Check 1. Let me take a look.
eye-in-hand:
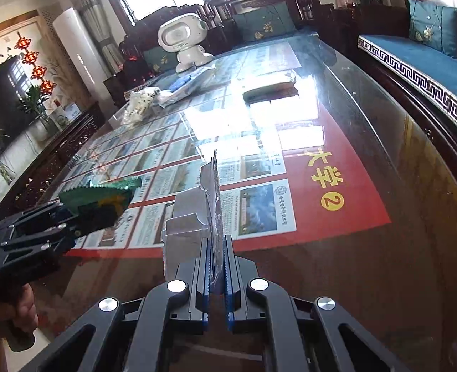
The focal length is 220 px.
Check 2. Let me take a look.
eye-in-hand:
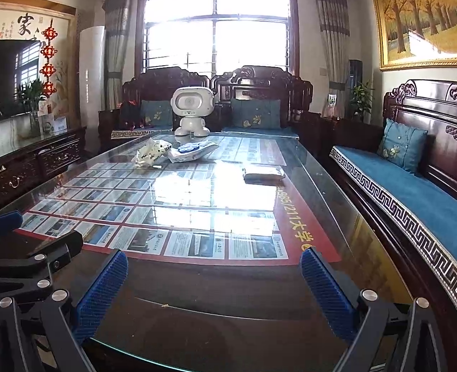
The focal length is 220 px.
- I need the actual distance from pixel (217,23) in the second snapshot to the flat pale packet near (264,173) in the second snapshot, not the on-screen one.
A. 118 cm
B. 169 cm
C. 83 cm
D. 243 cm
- D.
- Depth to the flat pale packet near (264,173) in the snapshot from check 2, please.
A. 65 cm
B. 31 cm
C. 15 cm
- A.
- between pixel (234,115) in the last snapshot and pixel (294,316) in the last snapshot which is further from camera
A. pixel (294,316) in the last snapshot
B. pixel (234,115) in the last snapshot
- B.
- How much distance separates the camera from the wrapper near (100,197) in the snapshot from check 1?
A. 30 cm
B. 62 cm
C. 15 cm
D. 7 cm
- C.
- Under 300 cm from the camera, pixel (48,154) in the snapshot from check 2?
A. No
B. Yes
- B.
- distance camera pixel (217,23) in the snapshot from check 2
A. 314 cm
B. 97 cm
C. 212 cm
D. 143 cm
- C.
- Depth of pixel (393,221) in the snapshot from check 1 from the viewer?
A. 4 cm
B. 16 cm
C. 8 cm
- B.
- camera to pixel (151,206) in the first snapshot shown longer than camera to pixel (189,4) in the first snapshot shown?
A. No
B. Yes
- A.
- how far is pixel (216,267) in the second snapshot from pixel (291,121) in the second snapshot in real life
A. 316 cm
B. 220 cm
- B.
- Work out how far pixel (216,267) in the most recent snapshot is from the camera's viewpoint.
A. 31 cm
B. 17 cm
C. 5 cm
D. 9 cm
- A.
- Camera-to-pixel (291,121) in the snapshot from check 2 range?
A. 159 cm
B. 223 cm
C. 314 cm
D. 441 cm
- B.
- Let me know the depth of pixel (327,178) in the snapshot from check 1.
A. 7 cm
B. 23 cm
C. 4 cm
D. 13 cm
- B.
